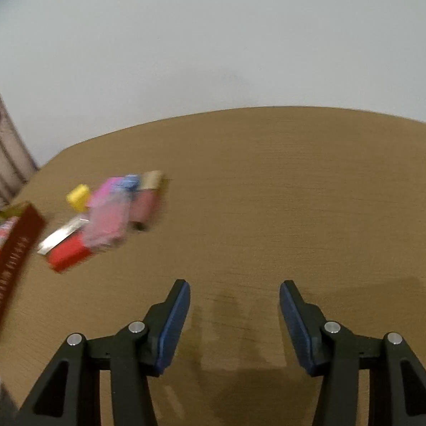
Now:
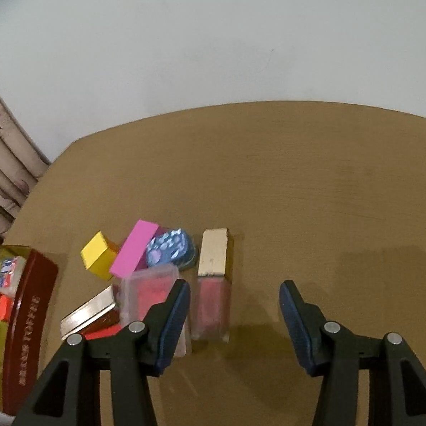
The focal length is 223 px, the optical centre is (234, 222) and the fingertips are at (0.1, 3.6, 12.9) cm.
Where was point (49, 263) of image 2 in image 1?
[39, 215]
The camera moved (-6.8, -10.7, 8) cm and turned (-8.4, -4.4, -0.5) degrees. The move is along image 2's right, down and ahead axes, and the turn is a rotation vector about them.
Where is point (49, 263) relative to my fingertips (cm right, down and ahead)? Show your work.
Match in image 1: (39, 215)
Lens distortion: too large to triangulate
Depth by eye ≈ 20.2 cm
Right of the camera ≈ -23.2 cm
Down from the camera ≈ 5.0 cm
Offset = (right, down, depth) - fingertips = (-23.2, 5.0, 20.2) - (0.1, 3.6, 12.9) = (-23.3, 1.4, 7.3) cm
Is that point where the fingertips would close? no
